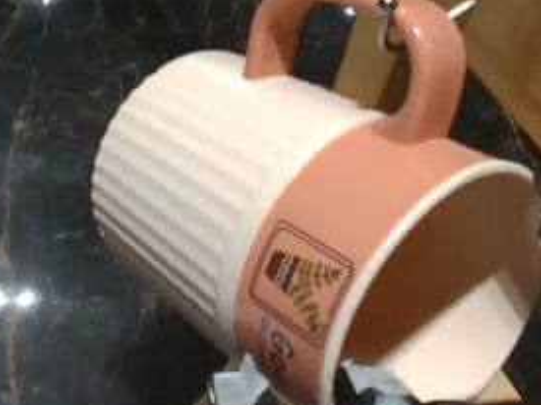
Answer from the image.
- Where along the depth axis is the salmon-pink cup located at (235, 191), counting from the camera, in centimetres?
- I'd say 20.4 cm.
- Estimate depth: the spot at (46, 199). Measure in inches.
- I'd say 16.5 in.
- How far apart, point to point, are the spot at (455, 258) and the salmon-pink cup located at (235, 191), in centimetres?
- I'd say 6.7 cm.
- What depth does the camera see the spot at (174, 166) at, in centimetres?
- I'd estimate 21.8 cm.
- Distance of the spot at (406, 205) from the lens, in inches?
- Maybe 7.4 in.
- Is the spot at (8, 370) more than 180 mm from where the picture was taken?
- Yep.
